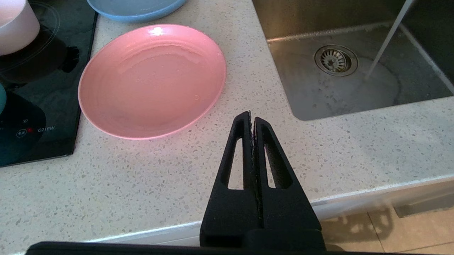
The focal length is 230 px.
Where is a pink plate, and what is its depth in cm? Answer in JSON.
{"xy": [152, 81], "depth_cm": 34.3}
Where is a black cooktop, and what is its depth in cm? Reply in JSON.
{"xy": [39, 117], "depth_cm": 32.4}
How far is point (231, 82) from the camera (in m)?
0.339
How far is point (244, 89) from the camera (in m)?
0.332
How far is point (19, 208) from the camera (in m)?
0.269
